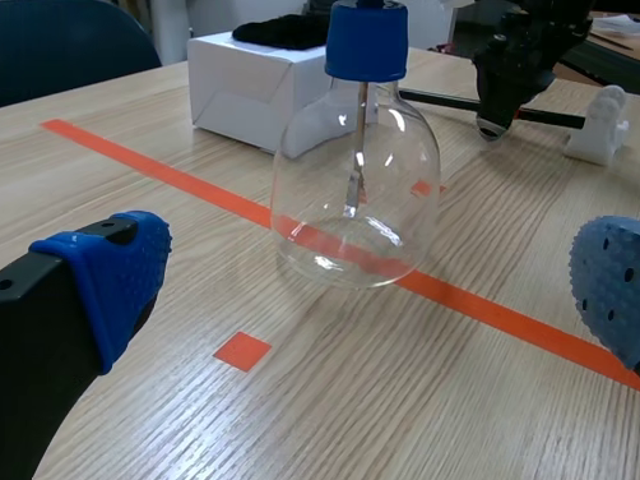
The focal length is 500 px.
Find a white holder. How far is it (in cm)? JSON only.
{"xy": [593, 143], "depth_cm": 44.1}
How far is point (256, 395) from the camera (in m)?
0.216
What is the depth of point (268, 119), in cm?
40.6
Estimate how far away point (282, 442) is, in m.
0.198
